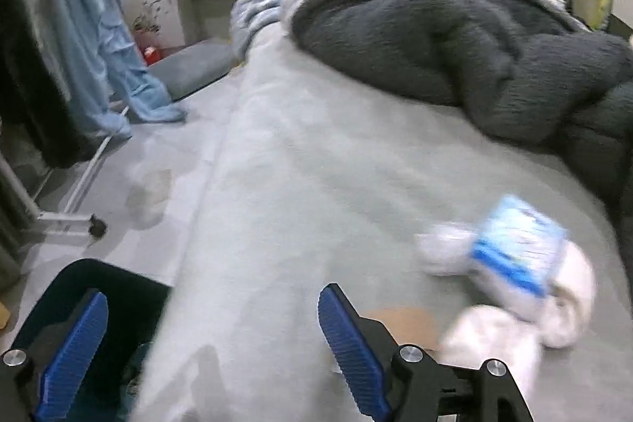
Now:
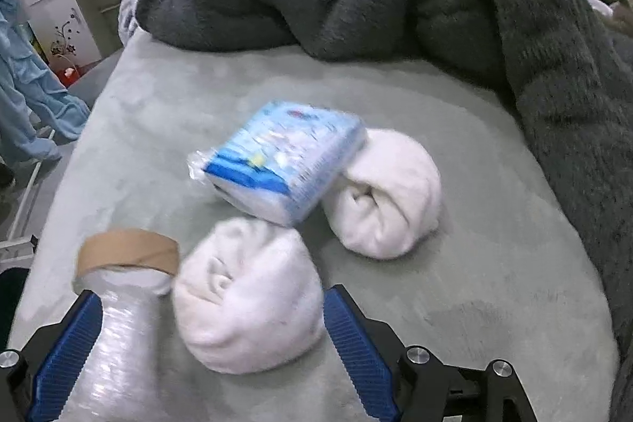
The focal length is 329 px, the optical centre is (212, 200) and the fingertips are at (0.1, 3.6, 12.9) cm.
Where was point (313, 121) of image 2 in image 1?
[541, 228]
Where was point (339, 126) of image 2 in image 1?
[557, 238]
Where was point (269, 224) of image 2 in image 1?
[518, 319]
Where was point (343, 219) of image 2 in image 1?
[543, 314]
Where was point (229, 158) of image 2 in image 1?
[496, 250]
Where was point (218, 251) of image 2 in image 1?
[481, 336]
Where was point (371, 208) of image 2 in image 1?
[556, 307]
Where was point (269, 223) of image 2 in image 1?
[518, 317]
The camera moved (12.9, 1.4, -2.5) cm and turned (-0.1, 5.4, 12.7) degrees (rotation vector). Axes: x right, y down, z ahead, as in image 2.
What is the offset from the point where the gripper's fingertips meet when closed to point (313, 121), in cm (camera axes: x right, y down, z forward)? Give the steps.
Same point in image 1: (541, 228)
Lens distortion: too large to triangulate
Depth: about 15.9 cm
Right of the camera: about 5.2 cm
Down from the camera: about -4.0 cm
Offset = (right, down, depth) - fingertips = (5.2, -4.0, 15.9) - (0.1, 3.6, 12.9) = (5.1, -7.6, 3.0) cm
Would the fingertips close on that exact spot? no
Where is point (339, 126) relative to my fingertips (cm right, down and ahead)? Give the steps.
Same point in image 1: (557, 238)
Lens distortion: too large to triangulate
Depth: about 15.1 cm
Right of the camera: about 6.3 cm
Down from the camera: about -3.6 cm
Offset = (right, down, depth) - fingertips = (6.3, -3.6, 15.1) - (0.1, 3.6, 12.9) = (6.2, -7.2, 2.2) cm
Would the fingertips close on that exact spot? no
